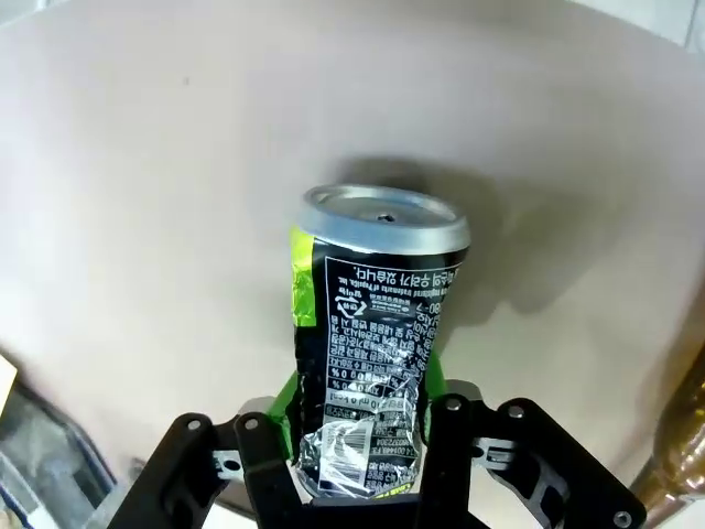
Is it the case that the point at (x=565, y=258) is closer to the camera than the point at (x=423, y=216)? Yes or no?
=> no
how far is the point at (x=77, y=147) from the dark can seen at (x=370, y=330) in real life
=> 6.9 inches
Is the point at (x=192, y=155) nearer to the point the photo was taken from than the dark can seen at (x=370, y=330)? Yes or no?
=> no
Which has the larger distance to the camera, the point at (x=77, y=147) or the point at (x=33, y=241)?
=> the point at (x=33, y=241)
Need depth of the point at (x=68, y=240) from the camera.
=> 7.8 inches
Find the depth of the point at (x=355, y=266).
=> 3.8 inches
